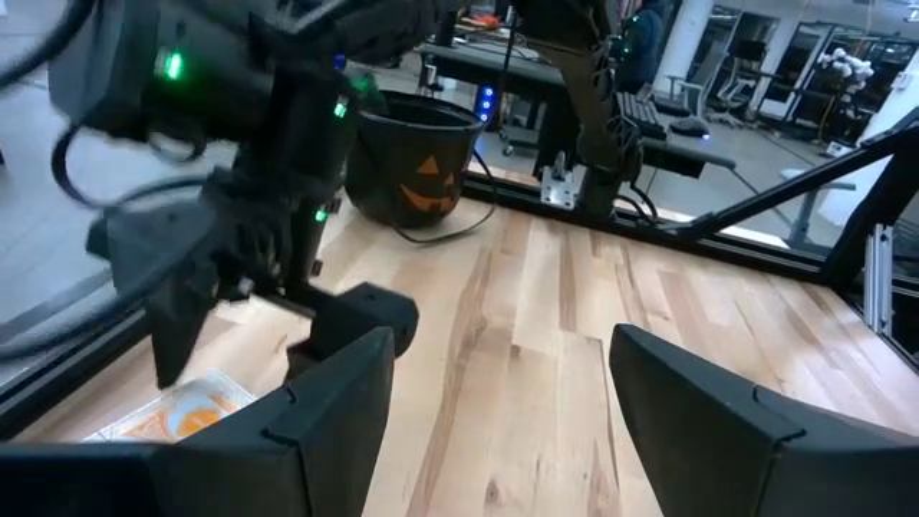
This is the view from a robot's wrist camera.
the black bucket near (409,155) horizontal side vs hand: left
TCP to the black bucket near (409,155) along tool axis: 43 centimetres
